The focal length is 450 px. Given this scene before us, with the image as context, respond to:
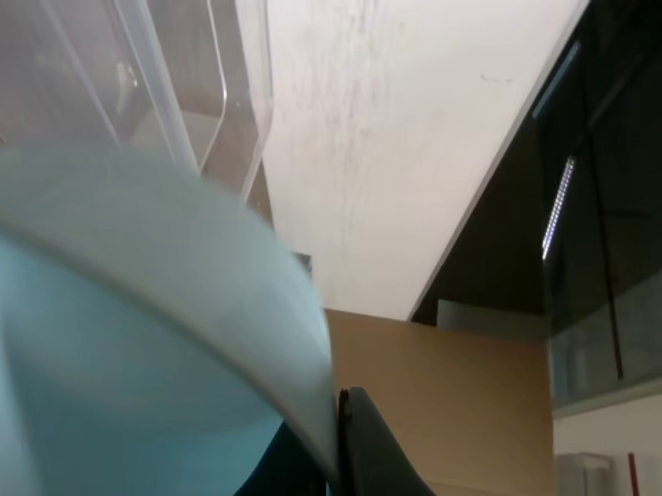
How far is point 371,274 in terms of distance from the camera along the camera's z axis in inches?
42.43

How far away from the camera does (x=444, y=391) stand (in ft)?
4.021

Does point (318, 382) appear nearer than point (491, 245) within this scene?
Yes

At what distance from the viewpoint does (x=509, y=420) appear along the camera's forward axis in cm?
118.4

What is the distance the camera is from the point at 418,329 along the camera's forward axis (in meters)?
1.321

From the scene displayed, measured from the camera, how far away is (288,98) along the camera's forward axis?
606 millimetres

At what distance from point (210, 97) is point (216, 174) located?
0.199 feet

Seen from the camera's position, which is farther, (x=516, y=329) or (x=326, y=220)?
(x=516, y=329)

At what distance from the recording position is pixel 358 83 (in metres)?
0.567

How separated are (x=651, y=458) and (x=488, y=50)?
2.330 metres

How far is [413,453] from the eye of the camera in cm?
114.4

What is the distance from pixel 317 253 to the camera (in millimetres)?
1017

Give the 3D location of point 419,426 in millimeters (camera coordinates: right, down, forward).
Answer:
(233, 471, 1178)

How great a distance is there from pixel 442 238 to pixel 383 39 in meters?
0.460

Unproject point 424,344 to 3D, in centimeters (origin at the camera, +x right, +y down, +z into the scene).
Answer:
(27.1, 28.0, 129.5)

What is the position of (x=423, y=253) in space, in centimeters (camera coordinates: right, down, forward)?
(19.5, 1.2, 94.9)

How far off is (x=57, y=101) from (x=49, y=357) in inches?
6.75

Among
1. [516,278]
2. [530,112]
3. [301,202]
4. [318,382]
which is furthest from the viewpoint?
[516,278]

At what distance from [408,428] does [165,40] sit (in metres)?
1.121

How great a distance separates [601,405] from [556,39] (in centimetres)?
229.4

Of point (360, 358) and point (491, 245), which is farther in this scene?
point (360, 358)

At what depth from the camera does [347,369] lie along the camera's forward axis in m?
1.254

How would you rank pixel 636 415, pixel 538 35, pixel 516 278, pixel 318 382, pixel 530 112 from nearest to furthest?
pixel 318 382 → pixel 538 35 → pixel 530 112 → pixel 516 278 → pixel 636 415
